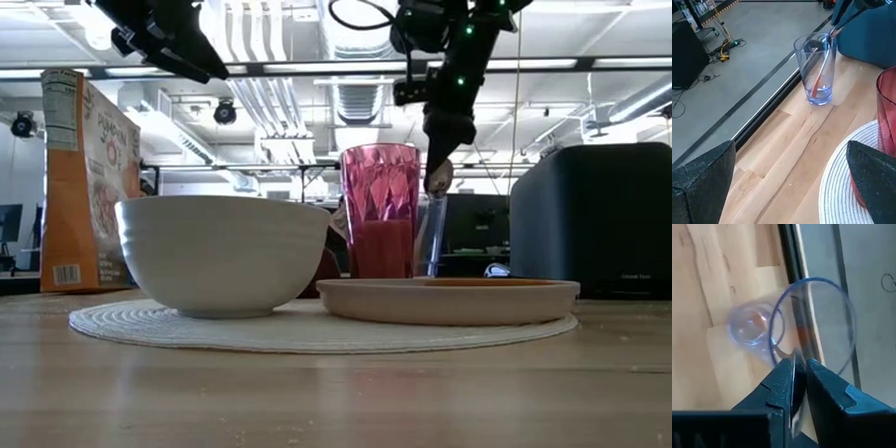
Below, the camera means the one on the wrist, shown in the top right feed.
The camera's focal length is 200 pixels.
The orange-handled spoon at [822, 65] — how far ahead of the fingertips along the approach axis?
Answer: around 32.2 cm
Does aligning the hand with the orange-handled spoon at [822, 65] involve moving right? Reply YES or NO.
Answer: YES
